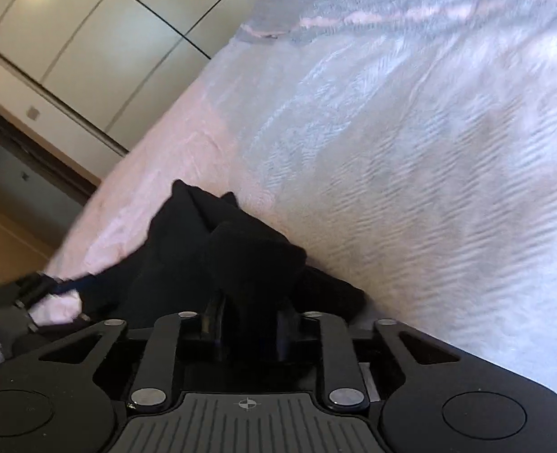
**What's farther from the viewpoint: the spot at (296, 158) or the spot at (95, 16)?**
the spot at (95, 16)

**What's farther from the viewpoint: the spot at (151, 43) or the spot at (497, 266)?**
the spot at (151, 43)

**What's farther from the viewpoint: the spot at (357, 152) or the spot at (325, 350)?**
the spot at (357, 152)

**Compute the depth of the spot at (323, 207) in camera coordinates.**
approximately 10.4 inches

**I'm wondering how far the spot at (357, 152) is from the spot at (151, 43).**
approximately 75.1 inches

**Determine the distance from the spot at (325, 350) to the spot at (497, 266).**
approximately 4.0 inches

